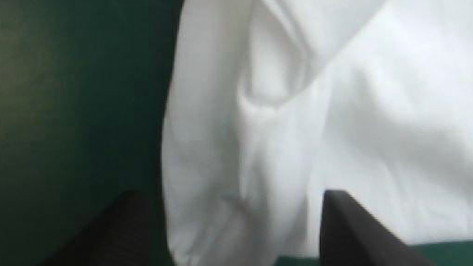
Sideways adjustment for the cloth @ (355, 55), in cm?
Should be 3.3 cm right.

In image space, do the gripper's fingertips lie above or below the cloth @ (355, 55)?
In the frame, the gripper's fingertips are below the cloth @ (355, 55).

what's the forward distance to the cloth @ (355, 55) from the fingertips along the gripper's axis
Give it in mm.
Around 26 mm forward.

